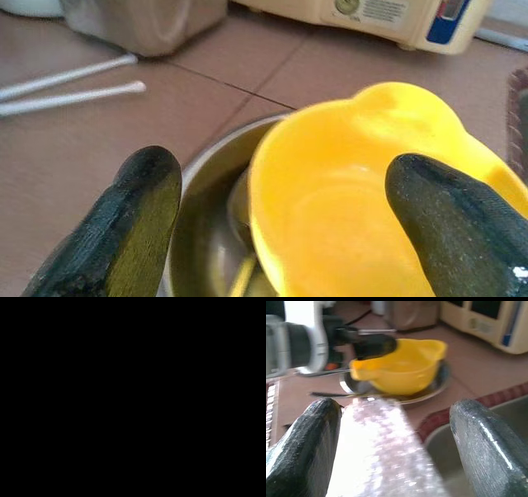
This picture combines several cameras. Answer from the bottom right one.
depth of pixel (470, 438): 0.080m
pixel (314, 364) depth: 0.226m
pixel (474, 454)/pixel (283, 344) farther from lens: pixel (283, 344)
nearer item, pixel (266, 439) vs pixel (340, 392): pixel (266, 439)
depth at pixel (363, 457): 0.194m
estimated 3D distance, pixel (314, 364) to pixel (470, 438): 0.194m
